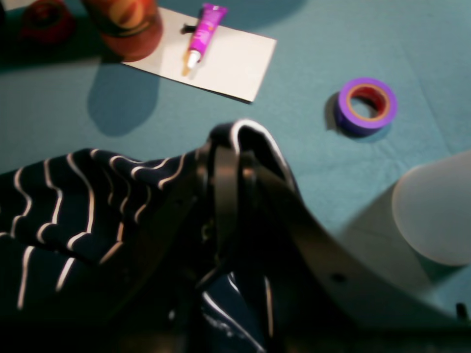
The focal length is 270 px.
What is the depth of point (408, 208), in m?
0.203
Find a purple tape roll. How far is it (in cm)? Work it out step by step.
Position in the image: (366, 88)
Endpoints: (338, 98), (394, 116)
Size in the image = √((394 − 338)² + (116 − 98)²) = 59 px
Actual size ≈ 4.9 cm
Distance = focal length × actual size ÷ size in the image = 270 × 4.9 ÷ 59 = 22.4 cm
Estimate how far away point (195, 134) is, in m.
0.240
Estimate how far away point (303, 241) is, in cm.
6.7
